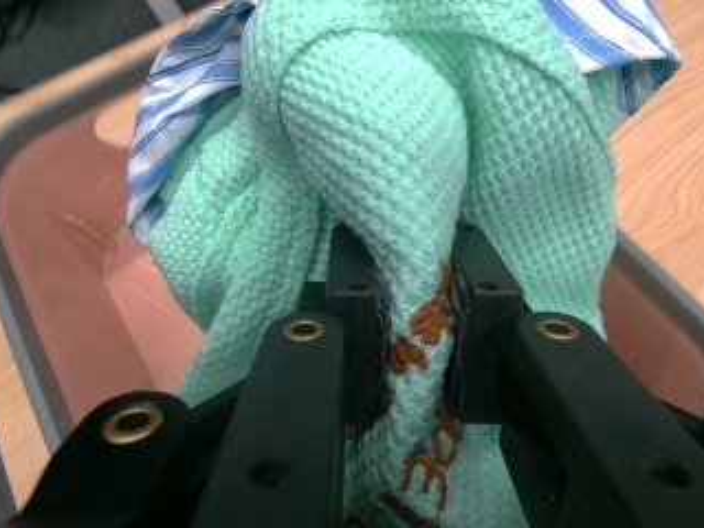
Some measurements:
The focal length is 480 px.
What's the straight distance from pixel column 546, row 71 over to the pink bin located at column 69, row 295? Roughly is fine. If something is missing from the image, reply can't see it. 218 millimeters
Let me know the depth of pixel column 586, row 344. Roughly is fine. 69 millimeters
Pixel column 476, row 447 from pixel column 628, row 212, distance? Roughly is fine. 233 millimeters
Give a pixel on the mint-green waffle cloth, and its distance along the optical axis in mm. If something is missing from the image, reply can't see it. column 388, row 166, 82 millimeters
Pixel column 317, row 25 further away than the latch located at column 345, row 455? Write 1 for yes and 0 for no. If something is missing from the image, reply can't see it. can't see it
